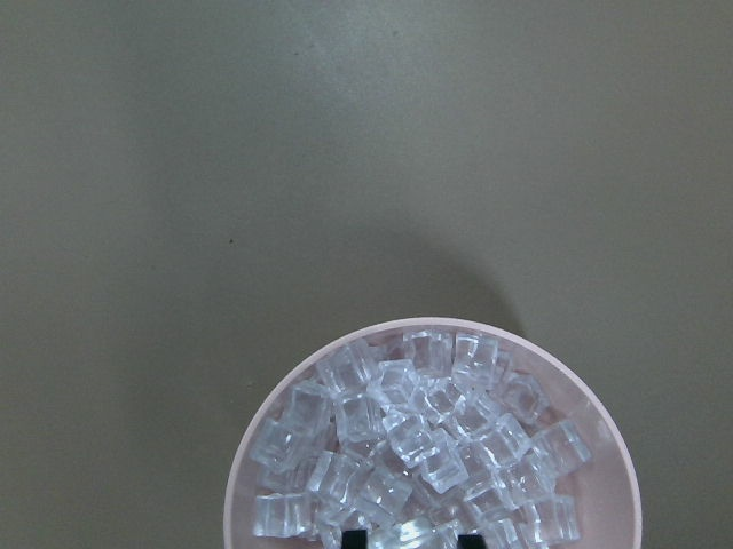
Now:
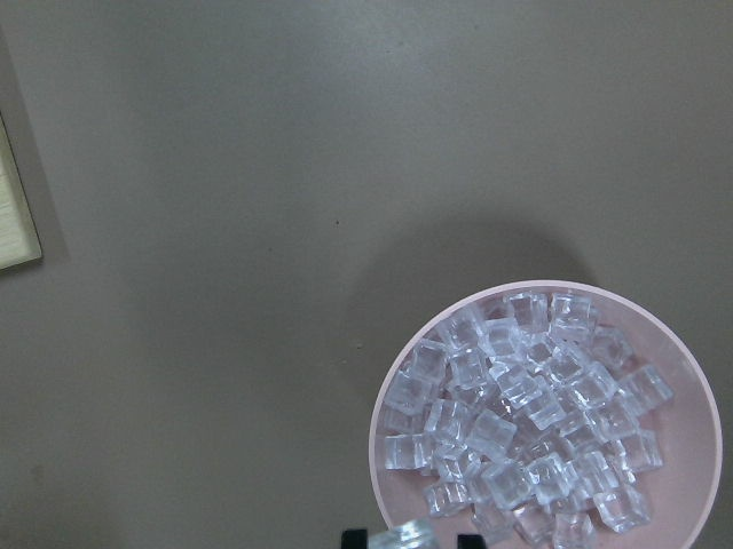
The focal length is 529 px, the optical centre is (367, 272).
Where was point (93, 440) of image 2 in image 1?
out of view
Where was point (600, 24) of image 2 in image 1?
[530, 38]
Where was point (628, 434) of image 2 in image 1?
[542, 499]
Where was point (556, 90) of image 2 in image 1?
[480, 107]
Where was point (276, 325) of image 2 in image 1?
[155, 355]
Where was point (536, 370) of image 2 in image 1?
[438, 421]
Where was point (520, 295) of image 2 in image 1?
[423, 333]
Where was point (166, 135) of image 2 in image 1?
[41, 132]
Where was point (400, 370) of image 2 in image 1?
[270, 418]
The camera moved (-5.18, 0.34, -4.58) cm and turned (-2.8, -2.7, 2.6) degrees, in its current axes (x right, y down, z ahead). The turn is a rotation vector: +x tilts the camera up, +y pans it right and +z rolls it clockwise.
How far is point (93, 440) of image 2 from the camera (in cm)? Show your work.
In image 1: out of view, so can't triangulate
Estimated depth ≈ 41.8 cm
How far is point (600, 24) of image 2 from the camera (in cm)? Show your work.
In image 1: (530, 38)
Lens distortion: small
Corrected for the turn = (530, 38) rotated by (2.8, 2.7, -2.6) degrees = (550, -6)
Disparity in x = 550 − 600 = -50 px
Pixels from centre = 550 − 367 = 183 px
Depth = (focal length × move right − pixels from centre × move ahead) / disparity = (529 × (-5.18) − 183 × (-4.58)) / (-50) = (-2740.22 − (-838.14)) / (-50) = -1902.08 / (-50) = 38.0 cm
